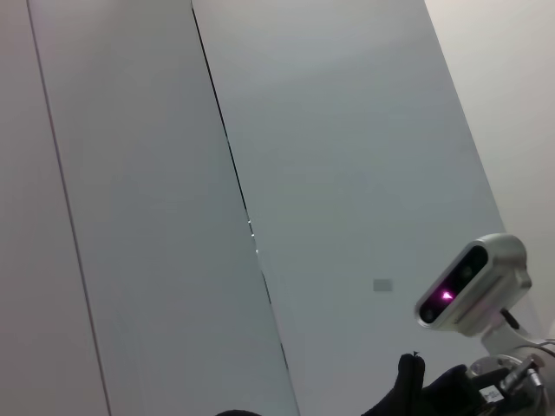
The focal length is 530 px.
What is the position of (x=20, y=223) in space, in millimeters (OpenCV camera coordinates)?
(-246, 12, 523)

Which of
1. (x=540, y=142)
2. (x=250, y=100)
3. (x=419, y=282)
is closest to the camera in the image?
(x=419, y=282)

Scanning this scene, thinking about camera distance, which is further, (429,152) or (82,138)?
(429,152)

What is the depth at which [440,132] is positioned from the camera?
88.6 centimetres

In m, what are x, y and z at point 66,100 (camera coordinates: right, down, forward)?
(-0.248, -0.133, 0.644)

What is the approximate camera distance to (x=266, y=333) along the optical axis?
909mm

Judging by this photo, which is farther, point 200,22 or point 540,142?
point 540,142

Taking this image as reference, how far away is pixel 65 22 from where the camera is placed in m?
0.694

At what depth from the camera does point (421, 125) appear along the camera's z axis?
0.898 m

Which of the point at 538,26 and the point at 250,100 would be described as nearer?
the point at 250,100

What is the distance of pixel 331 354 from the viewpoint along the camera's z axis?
35.64 inches

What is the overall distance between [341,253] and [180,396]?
38.2 centimetres

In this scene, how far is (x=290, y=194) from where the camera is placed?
3.176ft

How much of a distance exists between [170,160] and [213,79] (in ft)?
1.000

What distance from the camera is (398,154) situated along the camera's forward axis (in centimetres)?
90.5

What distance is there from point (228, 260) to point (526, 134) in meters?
0.969

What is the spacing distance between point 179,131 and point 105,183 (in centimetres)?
24.0

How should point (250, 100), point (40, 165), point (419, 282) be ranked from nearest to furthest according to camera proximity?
point (40, 165) < point (419, 282) < point (250, 100)

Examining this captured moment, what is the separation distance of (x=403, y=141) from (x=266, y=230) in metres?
0.290

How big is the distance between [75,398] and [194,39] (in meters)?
0.745

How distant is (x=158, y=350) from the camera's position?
2.137 feet

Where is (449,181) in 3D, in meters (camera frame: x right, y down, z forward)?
(0.292, -0.048, 0.872)

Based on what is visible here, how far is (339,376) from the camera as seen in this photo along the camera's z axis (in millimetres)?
896
